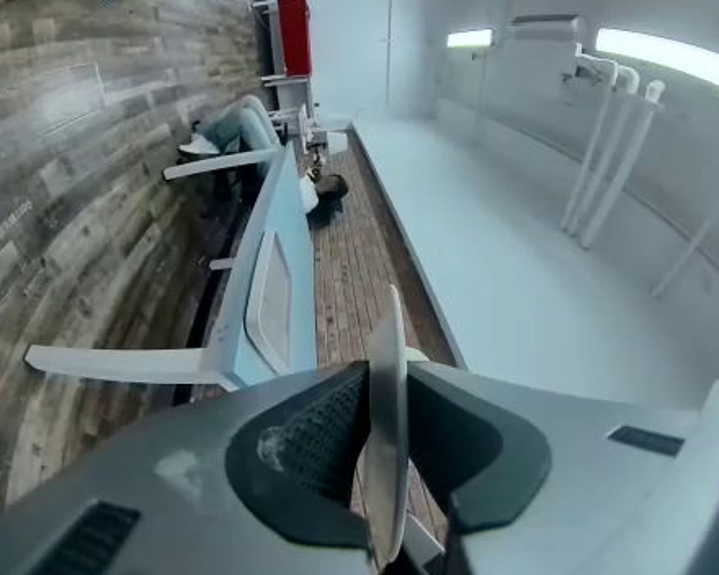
- Do you have the tray in sight? Write 1 for yes and 0 for no.
- 1
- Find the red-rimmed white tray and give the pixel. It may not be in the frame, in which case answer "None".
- None
